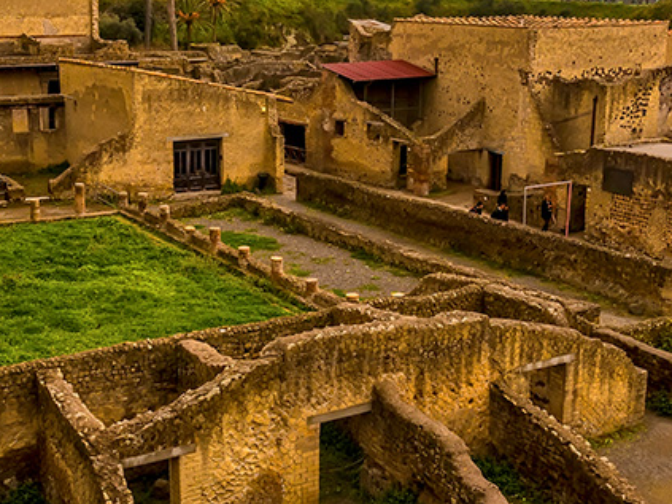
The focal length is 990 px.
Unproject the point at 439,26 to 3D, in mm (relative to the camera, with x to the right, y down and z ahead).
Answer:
(3633, -7978, 34932)

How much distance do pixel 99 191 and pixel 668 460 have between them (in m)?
18.4

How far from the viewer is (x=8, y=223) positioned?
79.7 ft

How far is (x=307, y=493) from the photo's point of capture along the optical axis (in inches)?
526

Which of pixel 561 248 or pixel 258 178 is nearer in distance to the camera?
pixel 561 248

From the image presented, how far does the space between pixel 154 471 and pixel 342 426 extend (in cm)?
289

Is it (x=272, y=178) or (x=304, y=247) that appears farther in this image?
(x=272, y=178)

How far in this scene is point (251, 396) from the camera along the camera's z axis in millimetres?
12594

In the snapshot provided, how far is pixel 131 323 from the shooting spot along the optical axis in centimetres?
1708

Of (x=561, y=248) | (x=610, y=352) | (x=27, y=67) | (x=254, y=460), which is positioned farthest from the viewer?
(x=27, y=67)

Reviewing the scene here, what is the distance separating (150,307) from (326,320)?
11.8ft

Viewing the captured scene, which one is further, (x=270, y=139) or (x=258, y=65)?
(x=258, y=65)

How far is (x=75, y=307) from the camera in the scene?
1801 centimetres

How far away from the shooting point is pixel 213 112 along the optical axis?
3021 cm

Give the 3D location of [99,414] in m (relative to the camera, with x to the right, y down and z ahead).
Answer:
(-3.38, 2.31, 13.93)

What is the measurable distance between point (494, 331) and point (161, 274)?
27.7 ft

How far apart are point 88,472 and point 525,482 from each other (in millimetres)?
6206

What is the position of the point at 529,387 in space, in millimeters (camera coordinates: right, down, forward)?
(3010, 2102, 15704)

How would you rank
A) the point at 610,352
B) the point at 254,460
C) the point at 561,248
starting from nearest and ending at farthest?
1. the point at 254,460
2. the point at 610,352
3. the point at 561,248

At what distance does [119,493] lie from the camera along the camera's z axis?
1090 cm

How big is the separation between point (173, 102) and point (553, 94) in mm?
11836

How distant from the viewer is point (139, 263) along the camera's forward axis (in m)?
21.4

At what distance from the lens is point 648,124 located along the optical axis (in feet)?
107
